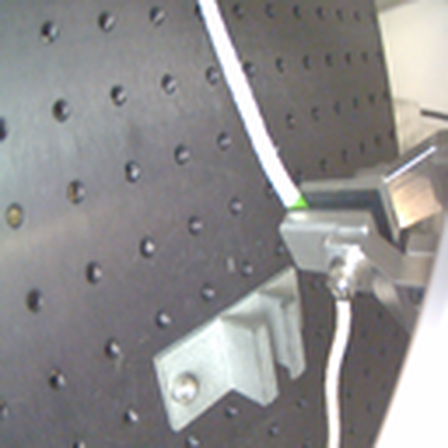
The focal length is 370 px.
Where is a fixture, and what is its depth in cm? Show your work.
Pixel: (236, 362)
Opposite edges: (164, 411), (298, 322)
Size in pixels = sqrt((298 - 164)^2 + (411 - 322)^2) = 161 px
True size ≈ 6.9 cm
Distance from the camera = focal length * true size / size in pixels = 370 * 6.9 / 161 = 15.9 cm
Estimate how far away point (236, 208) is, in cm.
18.2
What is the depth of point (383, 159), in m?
0.27
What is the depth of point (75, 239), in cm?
13.1
